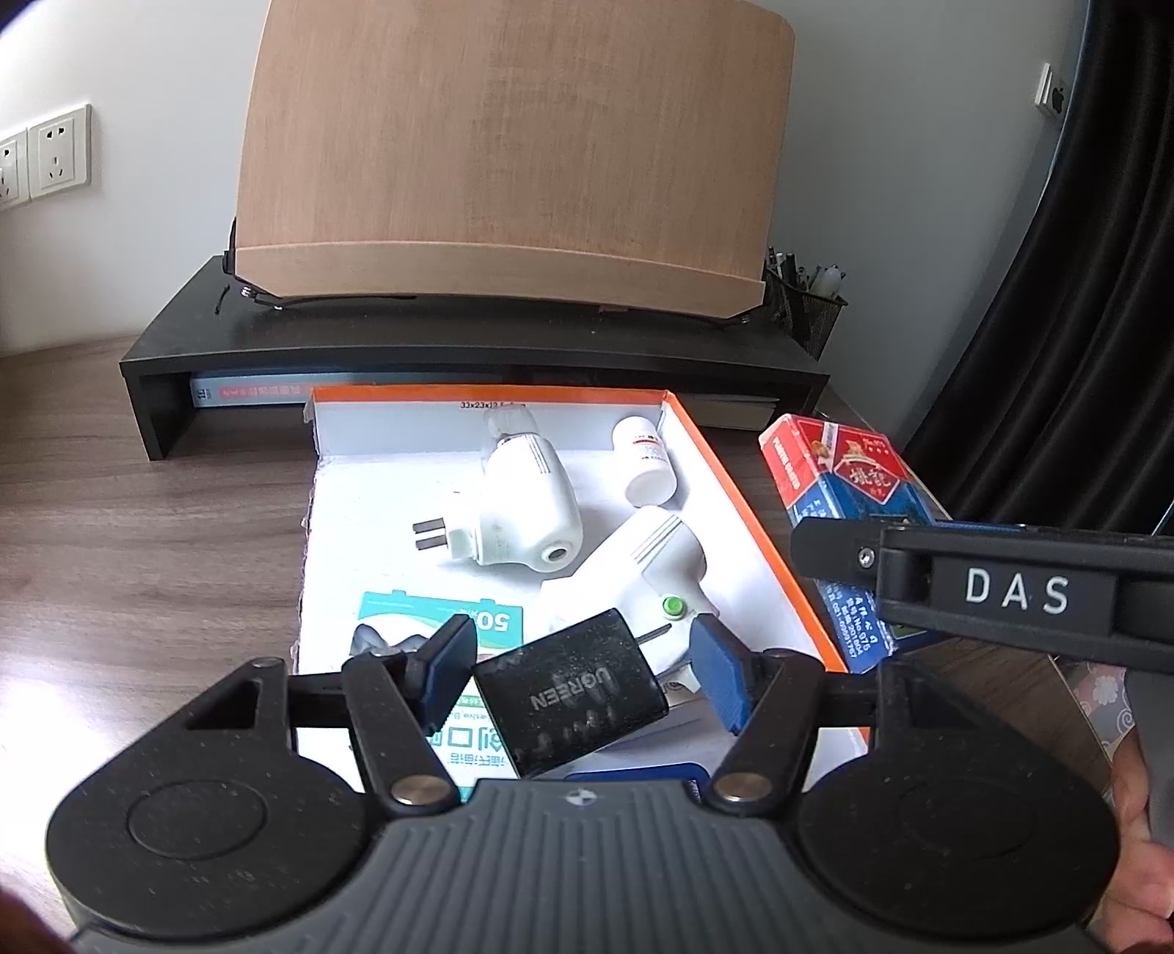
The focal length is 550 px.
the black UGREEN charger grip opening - 39 millimetres
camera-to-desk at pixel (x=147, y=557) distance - 230 millimetres
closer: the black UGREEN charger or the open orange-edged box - The black UGREEN charger
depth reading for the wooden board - 302 millimetres
